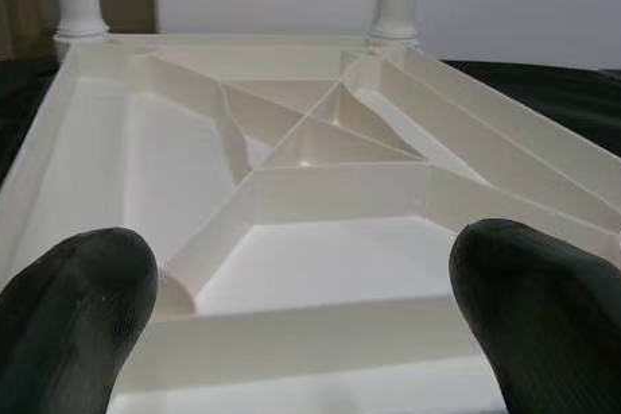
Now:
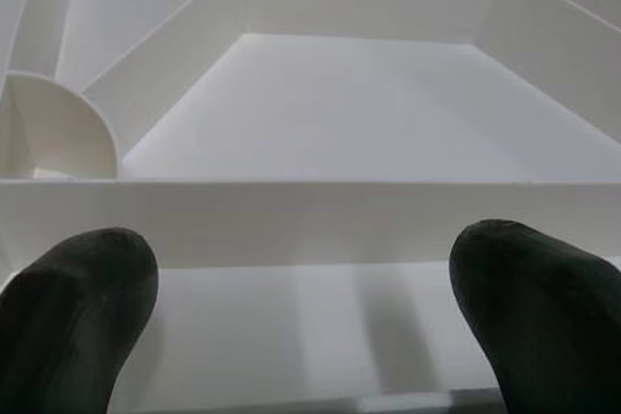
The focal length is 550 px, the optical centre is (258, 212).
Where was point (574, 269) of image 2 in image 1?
on the gripper
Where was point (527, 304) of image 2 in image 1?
on the gripper
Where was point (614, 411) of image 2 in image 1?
on the gripper
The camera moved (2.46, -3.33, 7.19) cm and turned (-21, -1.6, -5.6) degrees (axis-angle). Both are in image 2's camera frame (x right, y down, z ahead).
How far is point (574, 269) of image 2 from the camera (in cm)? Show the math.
In image 1: it moves with the camera, so can't triangulate
Estimated depth ≈ 7.2 cm
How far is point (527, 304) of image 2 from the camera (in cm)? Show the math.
In image 1: it moves with the camera, so can't triangulate
Estimated depth ≈ 7.7 cm
